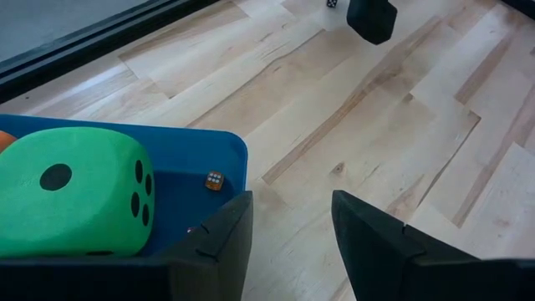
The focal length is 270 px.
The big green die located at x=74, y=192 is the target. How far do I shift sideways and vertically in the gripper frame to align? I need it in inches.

left by 5.0 in / down by 0.9 in

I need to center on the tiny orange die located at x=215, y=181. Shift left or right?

left

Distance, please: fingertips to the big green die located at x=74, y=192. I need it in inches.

approx. 5.4 in

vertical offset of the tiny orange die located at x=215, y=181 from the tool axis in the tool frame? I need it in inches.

down by 2.1 in

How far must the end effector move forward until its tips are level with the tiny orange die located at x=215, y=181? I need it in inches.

approx. 5.0 in

